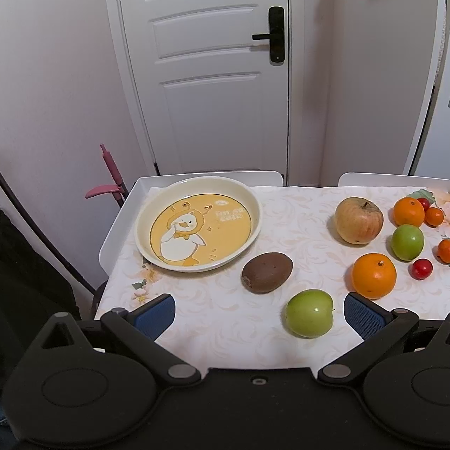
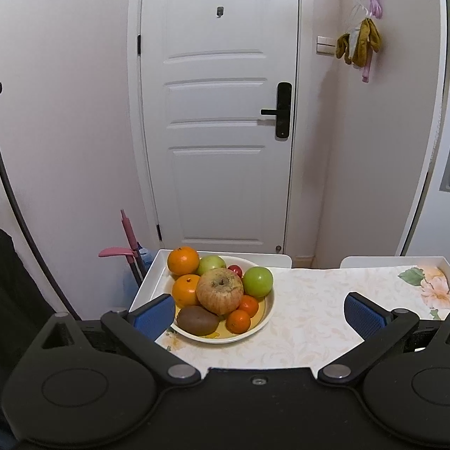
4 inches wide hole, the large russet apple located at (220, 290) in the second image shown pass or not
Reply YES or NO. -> YES
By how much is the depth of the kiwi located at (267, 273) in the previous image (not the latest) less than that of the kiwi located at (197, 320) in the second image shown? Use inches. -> 2
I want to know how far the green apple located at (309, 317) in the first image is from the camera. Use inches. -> 11
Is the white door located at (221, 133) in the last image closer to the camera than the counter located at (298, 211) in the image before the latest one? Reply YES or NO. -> NO
